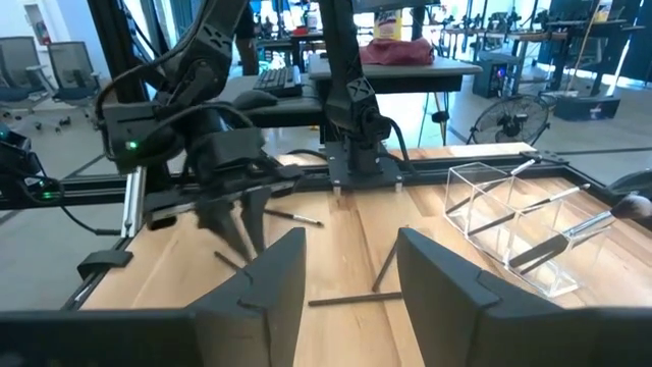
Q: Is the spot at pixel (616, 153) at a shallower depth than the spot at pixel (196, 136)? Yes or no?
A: No.
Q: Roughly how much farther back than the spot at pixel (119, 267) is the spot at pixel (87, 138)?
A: 3.122 metres.
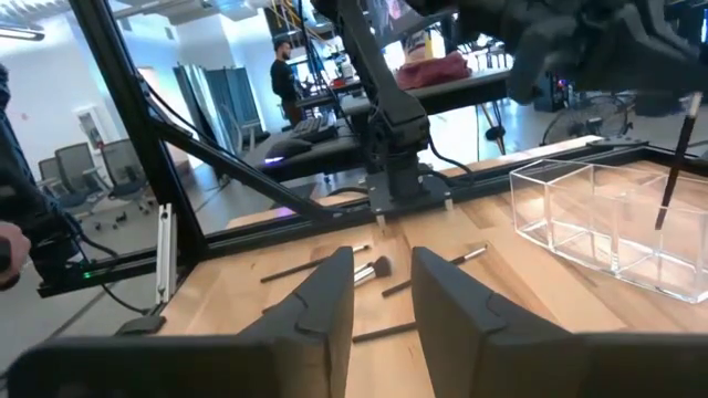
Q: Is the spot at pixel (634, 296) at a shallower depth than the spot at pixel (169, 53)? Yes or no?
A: Yes.
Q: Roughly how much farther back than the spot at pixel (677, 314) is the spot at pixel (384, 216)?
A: 0.279 metres.
